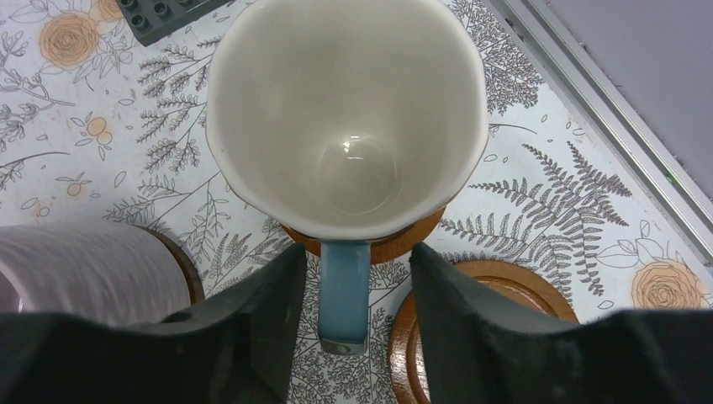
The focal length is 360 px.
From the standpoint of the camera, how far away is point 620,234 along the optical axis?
21.8 centimetres

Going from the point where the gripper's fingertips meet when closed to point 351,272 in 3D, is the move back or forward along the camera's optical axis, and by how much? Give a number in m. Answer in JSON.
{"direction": "back", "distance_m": 0.039}

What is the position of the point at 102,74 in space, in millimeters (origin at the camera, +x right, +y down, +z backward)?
(-170, -87, -237)

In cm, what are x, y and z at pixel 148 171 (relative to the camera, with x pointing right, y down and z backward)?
(-13.4, -2.2, -22.8)

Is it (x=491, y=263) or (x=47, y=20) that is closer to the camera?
(x=491, y=263)

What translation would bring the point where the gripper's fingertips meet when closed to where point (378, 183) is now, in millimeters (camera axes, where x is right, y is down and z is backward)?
(10, -29, -31)

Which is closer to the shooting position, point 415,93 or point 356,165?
point 415,93

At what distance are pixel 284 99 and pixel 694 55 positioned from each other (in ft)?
1.039

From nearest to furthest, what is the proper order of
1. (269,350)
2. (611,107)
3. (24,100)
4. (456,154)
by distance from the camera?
(269,350)
(456,154)
(24,100)
(611,107)

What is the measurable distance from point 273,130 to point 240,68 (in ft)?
0.091

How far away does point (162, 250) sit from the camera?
0.653 ft

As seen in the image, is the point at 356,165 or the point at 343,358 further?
the point at 343,358

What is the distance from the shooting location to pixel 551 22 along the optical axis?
0.932 feet

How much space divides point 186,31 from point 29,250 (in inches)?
6.71

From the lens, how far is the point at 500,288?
20.6 cm

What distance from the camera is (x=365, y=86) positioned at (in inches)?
5.98

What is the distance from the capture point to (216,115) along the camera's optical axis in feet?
0.340

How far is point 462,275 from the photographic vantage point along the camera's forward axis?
0.345ft

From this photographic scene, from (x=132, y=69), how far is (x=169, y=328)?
239 mm

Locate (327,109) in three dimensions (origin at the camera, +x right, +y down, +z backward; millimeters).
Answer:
(-14, -43, -161)

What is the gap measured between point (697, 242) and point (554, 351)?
10.94 inches

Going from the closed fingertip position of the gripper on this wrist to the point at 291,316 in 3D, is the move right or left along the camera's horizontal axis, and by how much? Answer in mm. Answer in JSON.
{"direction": "left", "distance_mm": 21}

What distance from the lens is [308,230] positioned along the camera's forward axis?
104 millimetres

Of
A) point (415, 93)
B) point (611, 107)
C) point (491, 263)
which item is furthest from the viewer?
point (611, 107)

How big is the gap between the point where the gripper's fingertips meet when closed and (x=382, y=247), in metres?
0.060

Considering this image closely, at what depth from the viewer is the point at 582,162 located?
224 mm
